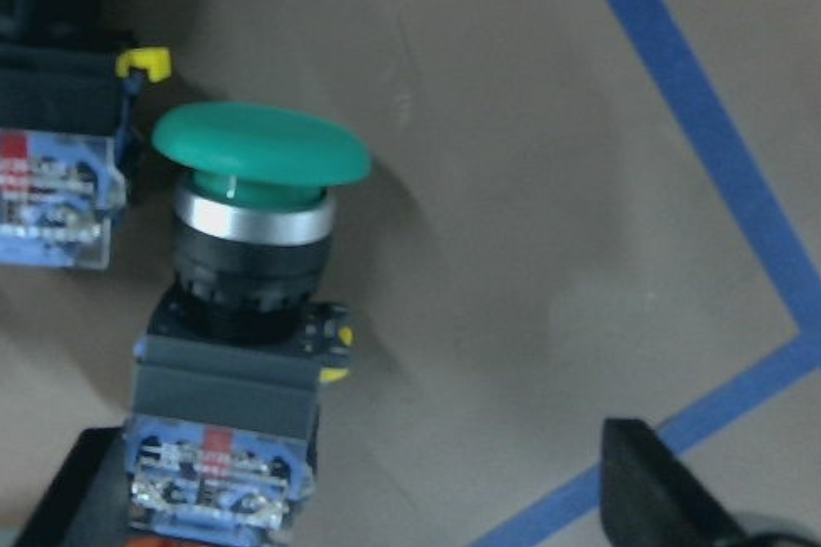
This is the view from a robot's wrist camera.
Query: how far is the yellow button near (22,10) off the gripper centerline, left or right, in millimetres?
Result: 56 millimeters to the left
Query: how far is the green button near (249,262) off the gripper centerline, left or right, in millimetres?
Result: 20 millimeters to the left
